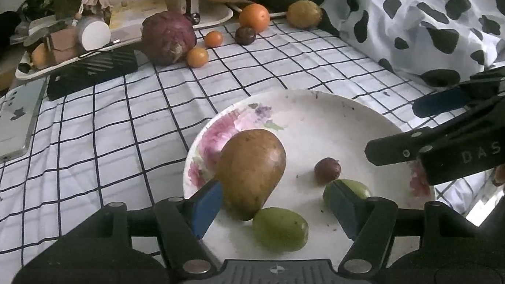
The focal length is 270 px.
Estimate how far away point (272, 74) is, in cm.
35.3
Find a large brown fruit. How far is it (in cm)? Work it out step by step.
Position in the image: (253, 159)
Opposite edges: (221, 153), (274, 188)
Apparent size = sqrt((274 - 221)**2 + (188 - 153)**2) = 64 px
Actual size ~ 4.7 cm
Depth = focal length * actual size / apparent size = 270 * 4.7 / 64 = 19.8 cm
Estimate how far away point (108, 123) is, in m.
0.261
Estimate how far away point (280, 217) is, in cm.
16.6
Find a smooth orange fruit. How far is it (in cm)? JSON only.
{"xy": [214, 38], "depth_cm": 39.4}
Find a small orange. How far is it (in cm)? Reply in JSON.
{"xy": [255, 15], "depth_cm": 42.0}
